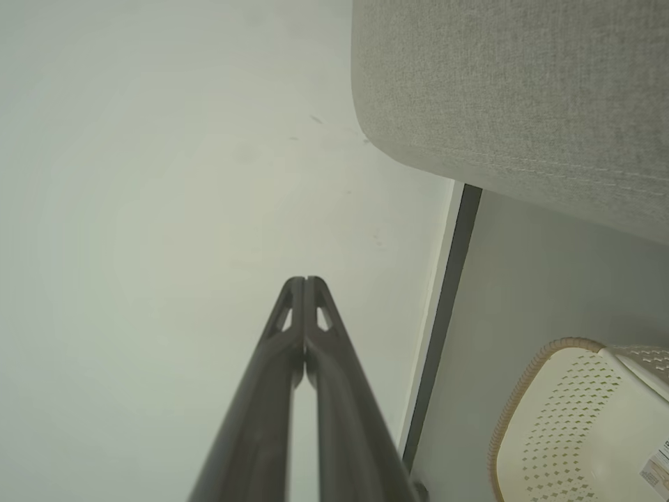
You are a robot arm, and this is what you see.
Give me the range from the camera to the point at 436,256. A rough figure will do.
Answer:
approx. 735 millimetres
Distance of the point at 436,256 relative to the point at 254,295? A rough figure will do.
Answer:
approx. 396 millimetres
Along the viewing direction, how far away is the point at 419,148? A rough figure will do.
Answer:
approx. 316 millimetres
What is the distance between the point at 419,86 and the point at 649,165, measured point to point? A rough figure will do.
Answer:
approx. 169 millimetres
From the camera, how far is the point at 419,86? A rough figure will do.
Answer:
approx. 262 millimetres
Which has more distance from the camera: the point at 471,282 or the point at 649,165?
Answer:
the point at 471,282
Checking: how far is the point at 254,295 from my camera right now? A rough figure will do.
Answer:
approx. 688 millimetres
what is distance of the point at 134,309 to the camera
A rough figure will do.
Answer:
approx. 648 millimetres
